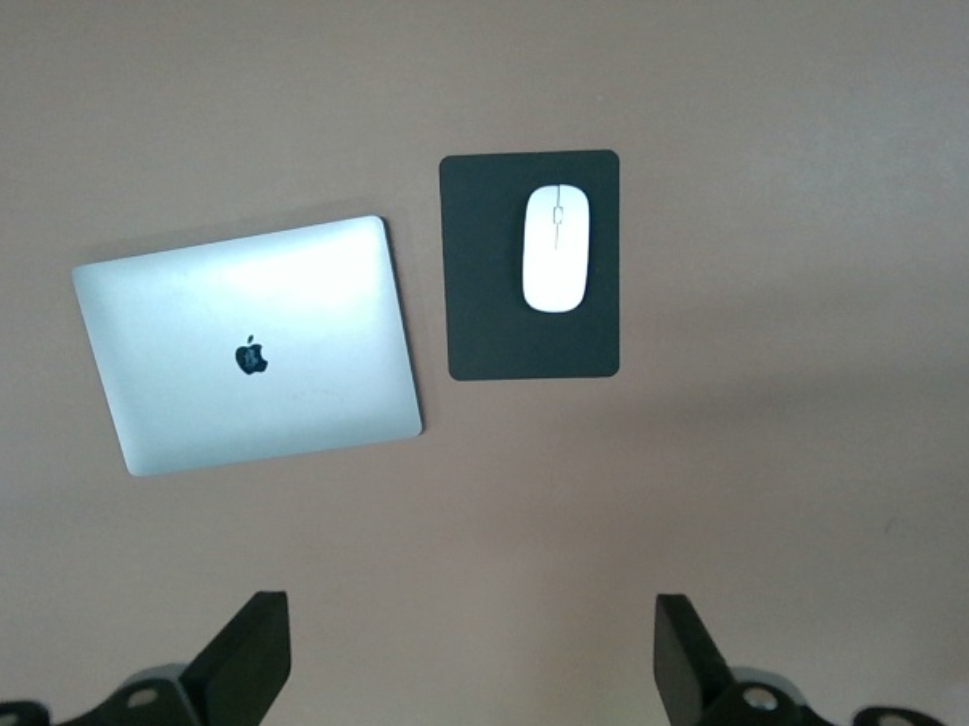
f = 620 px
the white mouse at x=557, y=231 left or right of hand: right
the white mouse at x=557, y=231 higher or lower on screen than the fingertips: higher
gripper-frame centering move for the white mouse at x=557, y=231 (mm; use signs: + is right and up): (52, 170)
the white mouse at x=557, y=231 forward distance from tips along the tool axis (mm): 409
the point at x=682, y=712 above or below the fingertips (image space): below
